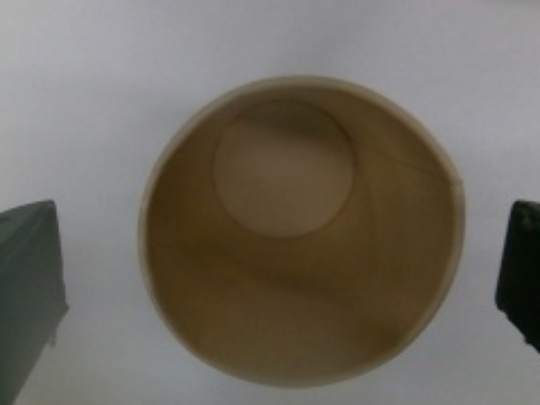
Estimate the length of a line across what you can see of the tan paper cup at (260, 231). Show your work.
True size ≈ 7.1 cm
Opposite edges: (141, 231), (462, 231)
Size in pixels = 462 − 141 = 321 px
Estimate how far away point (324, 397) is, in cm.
21.0
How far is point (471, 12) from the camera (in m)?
0.168
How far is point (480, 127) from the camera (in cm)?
17.8
